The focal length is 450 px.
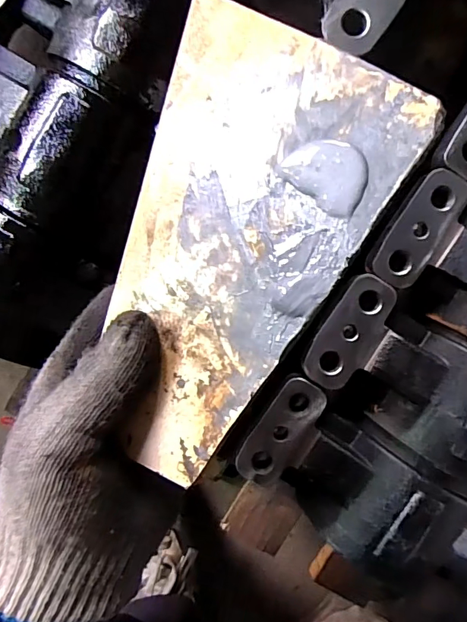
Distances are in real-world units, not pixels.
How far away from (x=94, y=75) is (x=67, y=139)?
40mm

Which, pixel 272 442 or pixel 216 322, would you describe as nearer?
pixel 216 322

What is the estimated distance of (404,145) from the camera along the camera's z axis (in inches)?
6.24

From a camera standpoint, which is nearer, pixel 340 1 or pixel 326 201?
pixel 326 201

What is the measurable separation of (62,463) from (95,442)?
0.56 inches

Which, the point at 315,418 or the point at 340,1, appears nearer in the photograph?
the point at 340,1

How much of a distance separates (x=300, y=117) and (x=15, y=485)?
0.587 feet

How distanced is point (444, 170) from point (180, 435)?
24.7cm

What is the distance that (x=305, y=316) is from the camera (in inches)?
6.75

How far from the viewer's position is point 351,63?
165 mm

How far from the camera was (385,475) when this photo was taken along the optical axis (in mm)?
304

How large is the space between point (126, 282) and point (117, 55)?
5.21 inches

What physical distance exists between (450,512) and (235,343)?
0.723 ft

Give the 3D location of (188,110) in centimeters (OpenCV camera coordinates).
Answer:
(-1.9, -8.4, 18.9)

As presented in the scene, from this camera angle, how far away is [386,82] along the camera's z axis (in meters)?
0.160

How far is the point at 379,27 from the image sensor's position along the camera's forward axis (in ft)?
0.856

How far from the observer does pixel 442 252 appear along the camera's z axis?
0.306 m

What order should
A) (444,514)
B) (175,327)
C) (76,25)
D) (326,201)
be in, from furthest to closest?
(444,514) → (76,25) → (175,327) → (326,201)

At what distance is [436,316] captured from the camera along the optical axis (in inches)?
12.76

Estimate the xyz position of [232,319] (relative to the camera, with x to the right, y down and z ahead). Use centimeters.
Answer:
(-0.1, 0.3, 18.3)

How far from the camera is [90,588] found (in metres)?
0.195

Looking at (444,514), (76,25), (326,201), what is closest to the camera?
(326,201)

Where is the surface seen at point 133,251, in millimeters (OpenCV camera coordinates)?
(-44, -26, 200)
